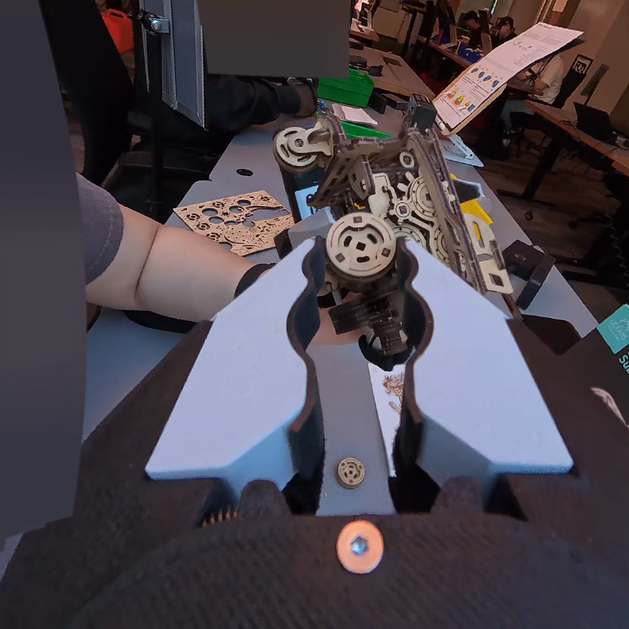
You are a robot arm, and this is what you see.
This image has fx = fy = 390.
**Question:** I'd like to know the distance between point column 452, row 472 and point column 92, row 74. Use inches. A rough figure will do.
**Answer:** 56

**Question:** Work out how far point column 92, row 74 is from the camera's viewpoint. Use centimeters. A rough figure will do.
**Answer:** 112

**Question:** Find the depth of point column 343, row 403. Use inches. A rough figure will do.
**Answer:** 18

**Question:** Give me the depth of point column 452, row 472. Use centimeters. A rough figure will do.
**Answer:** 7

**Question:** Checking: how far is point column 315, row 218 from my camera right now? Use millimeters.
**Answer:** 185

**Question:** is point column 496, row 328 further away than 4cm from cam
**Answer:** yes

